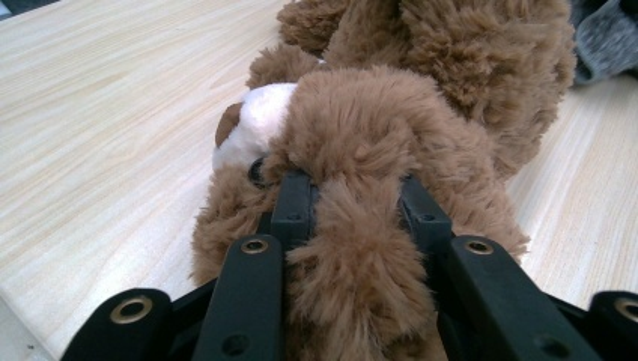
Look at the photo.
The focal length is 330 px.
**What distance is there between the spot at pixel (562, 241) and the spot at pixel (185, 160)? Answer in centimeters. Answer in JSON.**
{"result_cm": 24.2}

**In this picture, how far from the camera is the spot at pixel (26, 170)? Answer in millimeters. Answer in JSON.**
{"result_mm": 192}

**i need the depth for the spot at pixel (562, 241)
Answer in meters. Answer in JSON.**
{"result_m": 0.203}

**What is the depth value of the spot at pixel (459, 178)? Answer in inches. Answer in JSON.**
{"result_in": 3.9}

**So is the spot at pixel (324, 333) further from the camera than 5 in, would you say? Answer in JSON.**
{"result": false}

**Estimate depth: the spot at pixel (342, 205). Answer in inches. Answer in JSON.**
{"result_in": 3.3}

